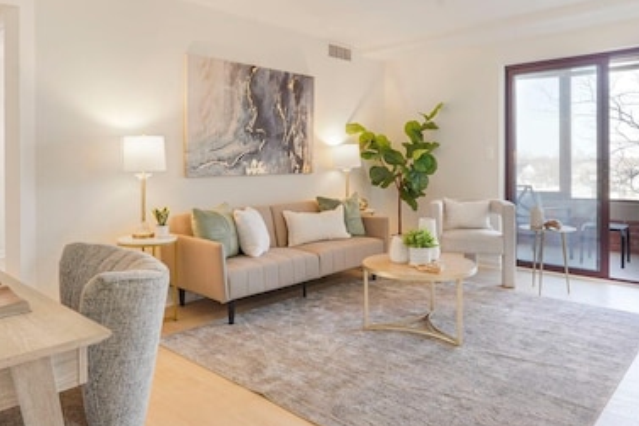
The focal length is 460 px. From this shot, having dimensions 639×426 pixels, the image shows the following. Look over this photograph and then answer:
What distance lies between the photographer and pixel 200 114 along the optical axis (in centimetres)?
408

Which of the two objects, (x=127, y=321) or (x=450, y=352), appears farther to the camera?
(x=450, y=352)

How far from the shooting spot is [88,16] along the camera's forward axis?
132 inches

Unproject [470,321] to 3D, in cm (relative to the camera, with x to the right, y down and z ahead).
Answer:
(111, 78, 354)

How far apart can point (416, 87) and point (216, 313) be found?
148 inches

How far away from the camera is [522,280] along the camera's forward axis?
4.75m

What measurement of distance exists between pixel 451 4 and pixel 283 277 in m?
2.85

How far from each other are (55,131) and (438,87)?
4229mm

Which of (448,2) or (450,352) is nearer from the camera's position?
(450,352)

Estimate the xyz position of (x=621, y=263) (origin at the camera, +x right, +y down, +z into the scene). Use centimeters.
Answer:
(315, 51, 495)

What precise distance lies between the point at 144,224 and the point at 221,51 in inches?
69.8

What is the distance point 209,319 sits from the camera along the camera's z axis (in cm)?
368

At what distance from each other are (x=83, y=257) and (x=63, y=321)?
600 mm

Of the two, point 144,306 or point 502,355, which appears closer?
point 144,306

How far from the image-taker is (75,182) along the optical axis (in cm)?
344

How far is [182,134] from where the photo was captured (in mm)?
4017

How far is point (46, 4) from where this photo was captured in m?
3.13

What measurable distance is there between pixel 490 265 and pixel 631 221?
4.78ft

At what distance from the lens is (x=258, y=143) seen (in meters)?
4.59

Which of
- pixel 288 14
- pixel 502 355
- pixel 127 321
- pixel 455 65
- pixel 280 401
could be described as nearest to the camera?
pixel 127 321

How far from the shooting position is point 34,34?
311 cm

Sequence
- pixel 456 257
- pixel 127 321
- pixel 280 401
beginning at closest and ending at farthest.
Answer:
pixel 127 321
pixel 280 401
pixel 456 257

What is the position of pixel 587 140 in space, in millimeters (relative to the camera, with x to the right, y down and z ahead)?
(2779, -772, 4756)
